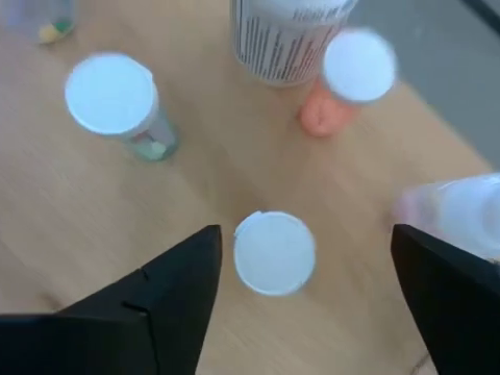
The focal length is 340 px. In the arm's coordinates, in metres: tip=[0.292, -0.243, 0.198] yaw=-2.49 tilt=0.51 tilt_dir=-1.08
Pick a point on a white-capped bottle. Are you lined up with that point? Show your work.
White-capped bottle: at (274, 251)
Going straight down, the gripper lands at: (314, 243)
Gap right in the picture ≈ -0.013 m
Gap up in the picture ≈ -0.002 m
Picture right, in the arm's axes = (cos(yaw), sin(yaw)) = (cos(-2.49), sin(-2.49)) = (-0.795, -0.606)
Picture up, in the arm's axes = (-sin(yaw), cos(yaw)) = (0.606, -0.795)
Move = gap right * picture right + gap up * picture up = -0.013 * (-0.795, -0.606) + (-0.002) * (0.606, -0.795) = (0.009, 0.009) m
Goal = tip + move = (0.292, -0.243) + (0.009, 0.009) = (0.301, -0.234) m
Distance to move = sqrt(0.009^2 + 0.009^2) = 0.013 m
Lined up (within 0.02 m)? 0.013 < 0.02, so yes
